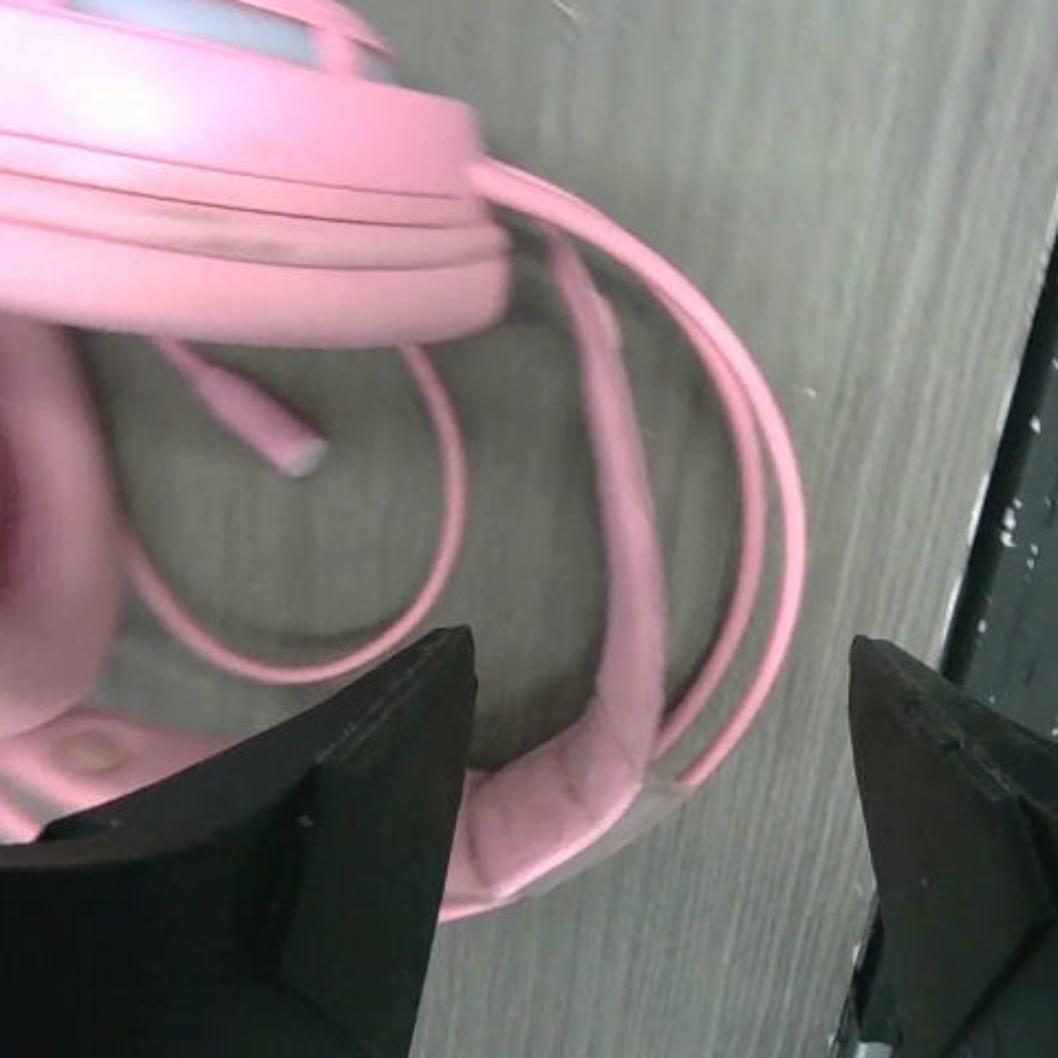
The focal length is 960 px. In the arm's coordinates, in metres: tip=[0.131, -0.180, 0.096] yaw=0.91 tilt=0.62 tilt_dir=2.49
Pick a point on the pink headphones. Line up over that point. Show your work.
Pink headphones: at (150, 166)
Going straight down, the gripper lands at: (667, 518)
Error right in the picture: about -0.063 m
Error up in the picture: about 0.070 m
Picture right, in the arm's axes = (cos(yaw), sin(yaw)) = (cos(0.91), sin(0.91)) = (0.614, 0.790)
Picture up, in the arm's axes = (-sin(yaw), cos(yaw)) = (-0.790, 0.614)
Move = error right * picture right + error up * picture up = -0.063 * (0.614, 0.790) + 0.070 * (-0.790, 0.614) = (-0.094, -0.007) m
Target = tip + move = (0.131, -0.180) + (-0.094, -0.007) = (0.037, -0.187) m
Distance to move = sqrt((-0.094)^2 + (-0.007)^2) = 0.094 m
Lined up already (within 0.02 m)? 0.094 >= 0.02, so no
